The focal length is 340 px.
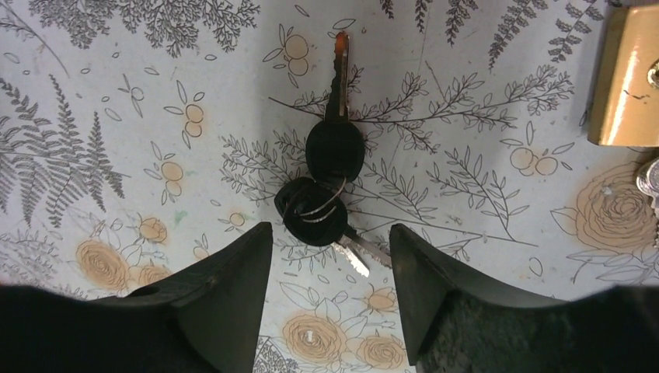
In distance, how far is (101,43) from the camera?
159mm

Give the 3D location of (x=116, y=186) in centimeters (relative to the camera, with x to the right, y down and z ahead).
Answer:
(-12.4, -0.2, 19.1)

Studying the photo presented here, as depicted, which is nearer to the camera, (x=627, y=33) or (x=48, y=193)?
(x=627, y=33)

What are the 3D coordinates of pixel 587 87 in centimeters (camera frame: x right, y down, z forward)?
(9.6, -3.9, 12.5)

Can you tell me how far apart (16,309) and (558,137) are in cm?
16.2

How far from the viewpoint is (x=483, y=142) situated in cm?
14.0

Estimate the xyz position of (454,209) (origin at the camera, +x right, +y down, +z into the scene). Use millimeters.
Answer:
(56, 9, 154)

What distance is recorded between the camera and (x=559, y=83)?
0.126m

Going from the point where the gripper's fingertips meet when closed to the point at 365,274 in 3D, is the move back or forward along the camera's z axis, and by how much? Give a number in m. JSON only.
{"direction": "forward", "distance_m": 0.028}

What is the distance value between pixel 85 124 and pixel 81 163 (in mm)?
25

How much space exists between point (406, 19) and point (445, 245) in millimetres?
102

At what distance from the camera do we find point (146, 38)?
0.154 m

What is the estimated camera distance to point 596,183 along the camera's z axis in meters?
0.137

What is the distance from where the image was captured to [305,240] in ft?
0.507

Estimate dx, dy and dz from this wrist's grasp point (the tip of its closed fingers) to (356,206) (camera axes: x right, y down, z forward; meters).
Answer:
(0.012, -0.011, 0.015)

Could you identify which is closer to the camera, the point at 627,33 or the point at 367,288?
the point at 627,33

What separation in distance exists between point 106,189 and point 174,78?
85mm

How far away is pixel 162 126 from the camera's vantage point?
0.170 m

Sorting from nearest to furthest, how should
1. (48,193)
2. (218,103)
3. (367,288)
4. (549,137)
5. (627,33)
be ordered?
(627,33)
(549,137)
(218,103)
(367,288)
(48,193)

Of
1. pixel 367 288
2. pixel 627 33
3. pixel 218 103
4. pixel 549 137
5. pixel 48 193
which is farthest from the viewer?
pixel 48 193

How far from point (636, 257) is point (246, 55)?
0.192 m

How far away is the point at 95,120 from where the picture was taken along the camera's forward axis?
0.177 m

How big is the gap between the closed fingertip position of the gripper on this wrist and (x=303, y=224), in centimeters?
1.4

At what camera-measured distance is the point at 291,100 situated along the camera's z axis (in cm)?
15.1

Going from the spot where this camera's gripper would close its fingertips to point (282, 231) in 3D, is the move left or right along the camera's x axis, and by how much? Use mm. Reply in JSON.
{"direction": "left", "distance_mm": 26}

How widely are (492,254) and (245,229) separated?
0.413ft
